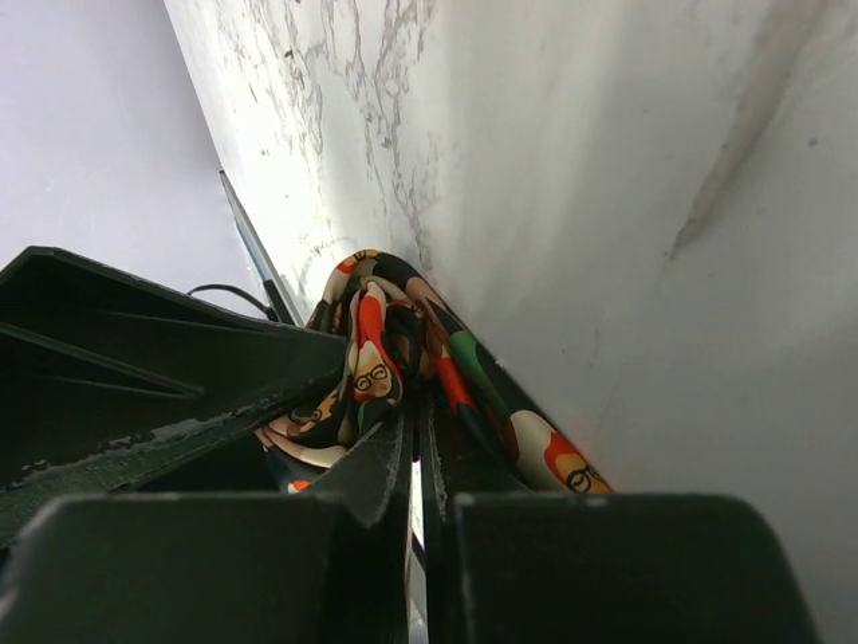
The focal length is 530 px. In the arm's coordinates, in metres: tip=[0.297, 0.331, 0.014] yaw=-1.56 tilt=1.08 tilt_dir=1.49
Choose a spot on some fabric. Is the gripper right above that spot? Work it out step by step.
Fabric: pixel (406, 338)
Spot straight below the gripper: (419, 396)
Error right in the picture ≈ 0.000 m
Error up in the picture ≈ 0.025 m
Picture right, in the arm's axes = (cos(yaw), sin(yaw)) = (cos(-1.56), sin(-1.56)) = (0.011, -1.000)
Picture up, in the arm's axes = (-sin(yaw), cos(yaw)) = (1.000, 0.011)
Move = error right × picture right + error up × picture up = 0.000 × (0.011, -1.000) + 0.025 × (1.000, 0.011) = (0.025, 0.000) m
Goal = tip + move = (0.297, 0.331) + (0.025, 0.000) = (0.322, 0.331) m
Distance to move = √(0.025² + 0.000²) = 0.025 m
Lined up (within 0.02 m)? 0.025 ≥ 0.02, so no
